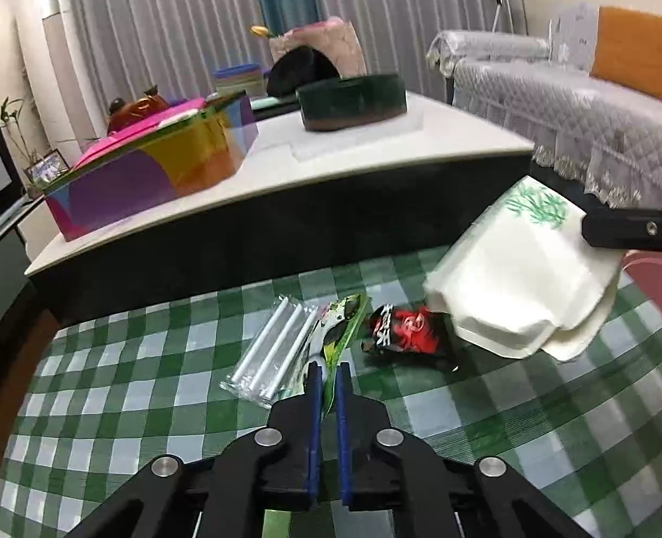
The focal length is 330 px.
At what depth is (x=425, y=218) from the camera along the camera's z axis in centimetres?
29.7

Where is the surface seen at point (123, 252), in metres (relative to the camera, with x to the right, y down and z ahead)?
(-0.207, -0.020, 0.286)

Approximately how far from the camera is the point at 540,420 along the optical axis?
0.539ft

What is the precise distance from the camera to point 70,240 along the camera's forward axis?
1.004 feet

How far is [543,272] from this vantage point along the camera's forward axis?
136mm

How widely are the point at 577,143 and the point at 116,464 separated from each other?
1113 millimetres

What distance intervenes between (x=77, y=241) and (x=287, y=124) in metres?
0.344

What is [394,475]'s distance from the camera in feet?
0.214

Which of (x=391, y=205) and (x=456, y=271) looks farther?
(x=391, y=205)

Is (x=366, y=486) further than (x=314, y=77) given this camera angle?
No

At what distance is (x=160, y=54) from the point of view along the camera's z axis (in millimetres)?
1534

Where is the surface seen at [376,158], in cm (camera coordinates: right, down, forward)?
(3.9, -9.7, 27.6)

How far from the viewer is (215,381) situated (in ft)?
0.792

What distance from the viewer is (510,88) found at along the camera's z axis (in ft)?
3.059

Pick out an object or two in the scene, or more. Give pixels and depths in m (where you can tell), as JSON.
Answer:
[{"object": "white coffee table", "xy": [384, 165], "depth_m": 0.264}, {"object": "green checked tablecloth", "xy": [518, 456], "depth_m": 0.151}, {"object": "colourful box", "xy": [152, 176], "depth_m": 0.281}, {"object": "green wrapper", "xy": [343, 328], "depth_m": 0.143}, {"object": "grey covered sofa", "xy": [626, 116]}, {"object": "dark green round tin", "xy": [351, 103], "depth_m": 0.358}]

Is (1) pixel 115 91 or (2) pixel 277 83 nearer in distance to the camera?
(2) pixel 277 83

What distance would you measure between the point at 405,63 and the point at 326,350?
216.5 centimetres
